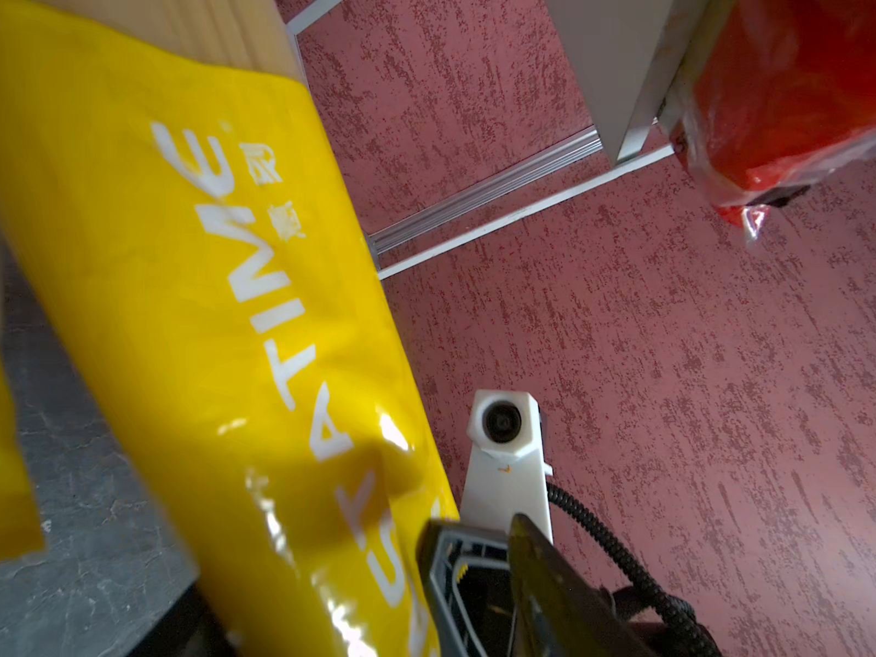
The left-right offset of the yellow PASTATIME pack at (206, 318) with respect to the end effector is 0.032 meters left.
To line the gripper up with the yellow PASTATIME pack at (206, 318) in its own frame, it must move 0.059 meters up.
